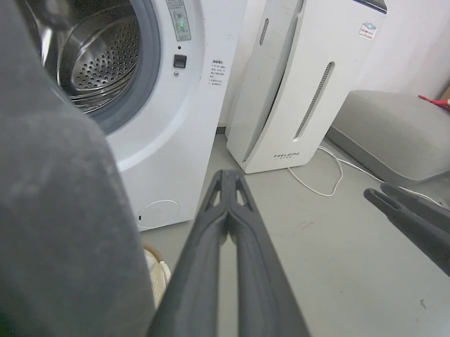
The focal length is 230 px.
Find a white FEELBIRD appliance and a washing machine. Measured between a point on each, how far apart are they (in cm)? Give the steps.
White FEELBIRD appliance: at (315, 36), depth ≈ 65.1 cm
Washing machine: at (92, 47), depth ≈ 62.3 cm
Offset across the image ≈ 63.1 cm
Depth offset = 65.1 − 62.3 = 2.8 cm
Straight-line distance = √(offset across the image² + depth offset²) = √(63.1² + 2.8²) = 63.2 cm
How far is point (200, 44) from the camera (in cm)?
38.8
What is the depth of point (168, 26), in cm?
35.7
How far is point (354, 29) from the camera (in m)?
0.698
